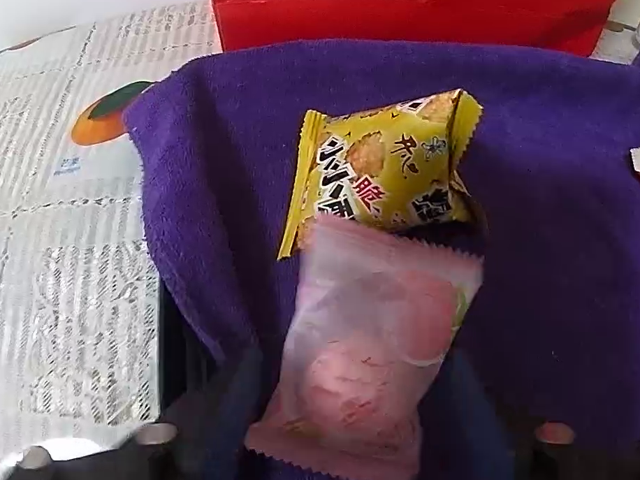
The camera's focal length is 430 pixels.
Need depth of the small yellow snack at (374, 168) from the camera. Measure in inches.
5.5 inches
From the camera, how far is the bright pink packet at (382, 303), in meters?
0.110 meters
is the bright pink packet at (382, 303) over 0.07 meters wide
no
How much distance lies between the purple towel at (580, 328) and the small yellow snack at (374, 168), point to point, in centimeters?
10.7 centimeters
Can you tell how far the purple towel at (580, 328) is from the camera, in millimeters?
157 millimeters
